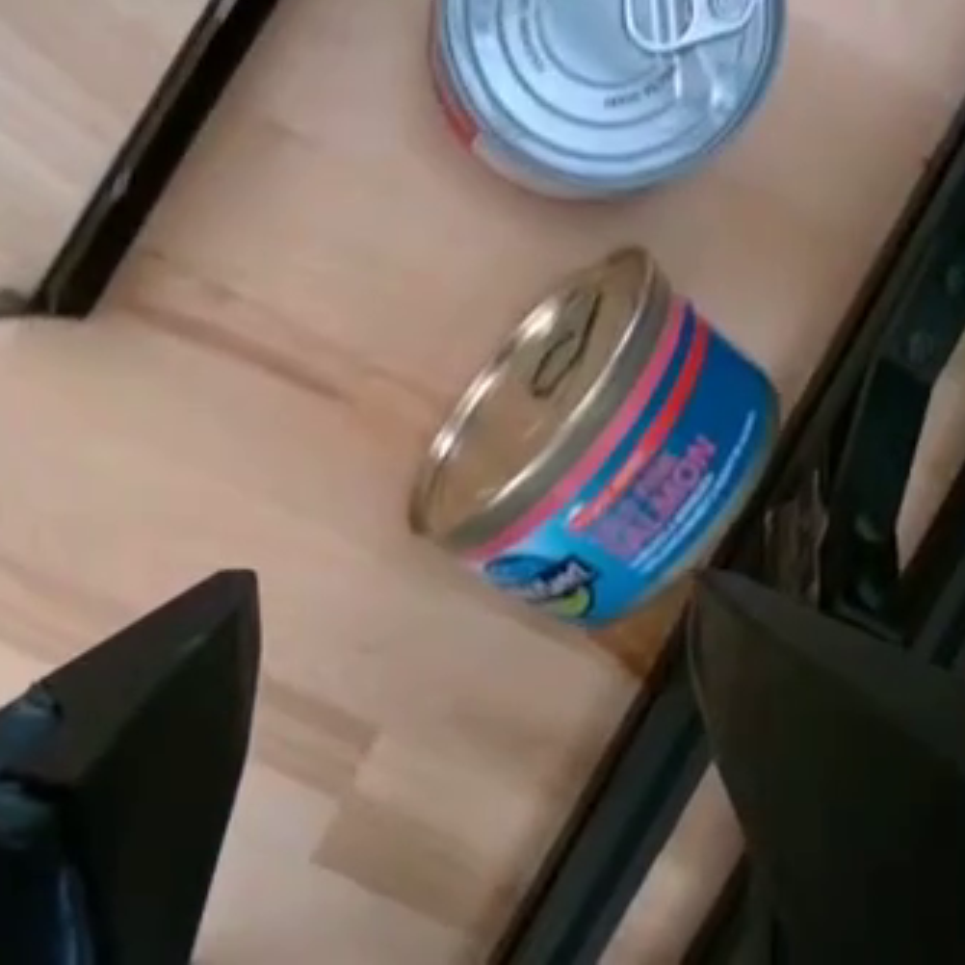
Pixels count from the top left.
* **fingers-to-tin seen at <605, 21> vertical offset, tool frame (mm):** 72 up
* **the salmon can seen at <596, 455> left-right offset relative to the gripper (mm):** 30 right
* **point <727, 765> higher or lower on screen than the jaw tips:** lower
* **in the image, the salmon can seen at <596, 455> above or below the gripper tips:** above
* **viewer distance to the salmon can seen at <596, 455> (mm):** 198
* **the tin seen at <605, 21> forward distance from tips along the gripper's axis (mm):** 156
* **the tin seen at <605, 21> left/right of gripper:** right
